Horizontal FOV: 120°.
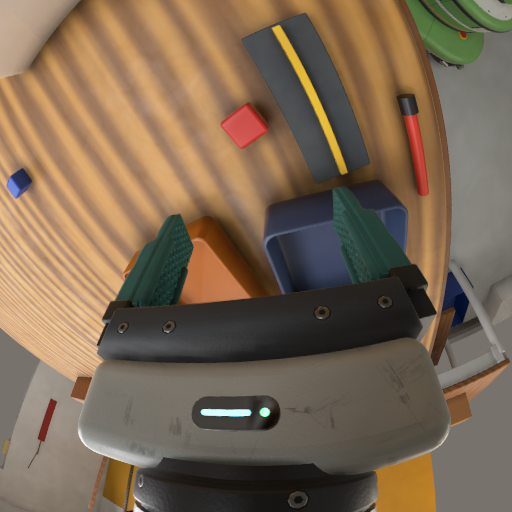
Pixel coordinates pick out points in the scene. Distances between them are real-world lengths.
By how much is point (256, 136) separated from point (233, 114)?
0.103ft

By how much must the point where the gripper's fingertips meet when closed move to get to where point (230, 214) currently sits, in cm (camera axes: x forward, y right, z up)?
(16.2, -3.5, 3.1)

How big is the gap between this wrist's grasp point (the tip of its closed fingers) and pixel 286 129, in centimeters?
14.6

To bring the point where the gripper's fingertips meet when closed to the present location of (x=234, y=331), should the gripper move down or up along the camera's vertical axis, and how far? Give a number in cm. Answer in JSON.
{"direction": "down", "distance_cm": 4.3}

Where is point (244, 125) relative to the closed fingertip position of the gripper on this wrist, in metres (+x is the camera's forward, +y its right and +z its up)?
(0.059, -0.012, 0.102)

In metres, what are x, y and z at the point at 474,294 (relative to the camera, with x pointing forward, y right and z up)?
(1.156, 1.458, -0.257)

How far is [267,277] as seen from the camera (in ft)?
1.266

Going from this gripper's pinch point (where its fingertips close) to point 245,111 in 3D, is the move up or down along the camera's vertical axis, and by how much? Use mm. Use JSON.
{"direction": "up", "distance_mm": 112}

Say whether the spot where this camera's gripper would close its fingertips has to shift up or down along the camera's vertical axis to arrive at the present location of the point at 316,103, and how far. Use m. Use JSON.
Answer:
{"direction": "up", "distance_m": 0.123}

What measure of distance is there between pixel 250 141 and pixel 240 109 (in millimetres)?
34

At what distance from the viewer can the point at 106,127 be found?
234 millimetres

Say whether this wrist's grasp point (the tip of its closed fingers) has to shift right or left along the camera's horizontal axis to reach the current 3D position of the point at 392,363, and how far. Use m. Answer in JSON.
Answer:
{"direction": "right", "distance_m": 0.029}

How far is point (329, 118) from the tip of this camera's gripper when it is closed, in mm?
153

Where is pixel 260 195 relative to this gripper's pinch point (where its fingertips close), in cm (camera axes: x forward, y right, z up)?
(14.2, 0.4, 5.1)

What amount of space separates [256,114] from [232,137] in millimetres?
33

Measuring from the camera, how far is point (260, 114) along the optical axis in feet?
0.732

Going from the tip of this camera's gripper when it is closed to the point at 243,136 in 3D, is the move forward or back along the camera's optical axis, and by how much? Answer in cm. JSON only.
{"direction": "forward", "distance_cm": 6.7}

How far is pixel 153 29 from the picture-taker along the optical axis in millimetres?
161

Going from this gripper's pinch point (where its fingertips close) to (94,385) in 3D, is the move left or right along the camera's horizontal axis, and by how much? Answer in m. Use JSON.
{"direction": "left", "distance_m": 0.047}

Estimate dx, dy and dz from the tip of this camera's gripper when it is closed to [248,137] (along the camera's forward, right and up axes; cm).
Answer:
(6.7, -0.9, 9.2)
